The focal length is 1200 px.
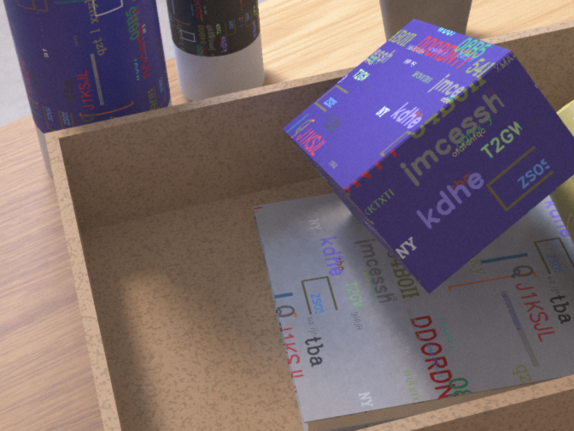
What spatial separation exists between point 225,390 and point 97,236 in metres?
0.147

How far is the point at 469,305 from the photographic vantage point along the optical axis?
2.096 ft

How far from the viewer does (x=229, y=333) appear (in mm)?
651

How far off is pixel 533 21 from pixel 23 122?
14.44 inches

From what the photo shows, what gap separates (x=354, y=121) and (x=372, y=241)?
0.330ft

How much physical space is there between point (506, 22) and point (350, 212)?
0.802 ft

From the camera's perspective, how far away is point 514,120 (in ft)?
1.777

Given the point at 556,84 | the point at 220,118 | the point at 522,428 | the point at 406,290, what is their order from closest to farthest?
the point at 522,428, the point at 406,290, the point at 220,118, the point at 556,84

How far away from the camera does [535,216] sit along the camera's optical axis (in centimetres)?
68.7

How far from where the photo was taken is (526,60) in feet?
2.389

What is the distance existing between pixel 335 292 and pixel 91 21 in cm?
20.3

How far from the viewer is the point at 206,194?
728mm

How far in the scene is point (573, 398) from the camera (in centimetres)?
52.3

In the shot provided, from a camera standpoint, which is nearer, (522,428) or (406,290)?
(522,428)

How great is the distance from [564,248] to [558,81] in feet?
0.424

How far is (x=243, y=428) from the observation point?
1.978 feet

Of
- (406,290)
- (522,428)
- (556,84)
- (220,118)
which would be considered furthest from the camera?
(556,84)

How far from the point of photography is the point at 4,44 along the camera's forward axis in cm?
258.5

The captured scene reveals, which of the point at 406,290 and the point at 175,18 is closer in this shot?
the point at 406,290

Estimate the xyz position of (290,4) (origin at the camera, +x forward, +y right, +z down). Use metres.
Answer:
(0.898, 0.003, -0.158)

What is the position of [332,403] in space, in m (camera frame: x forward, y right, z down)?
(0.595, 0.023, 0.093)

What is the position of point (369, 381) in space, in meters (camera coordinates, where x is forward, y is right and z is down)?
(0.604, 0.041, 0.084)

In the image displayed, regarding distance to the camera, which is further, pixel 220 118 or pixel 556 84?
pixel 556 84
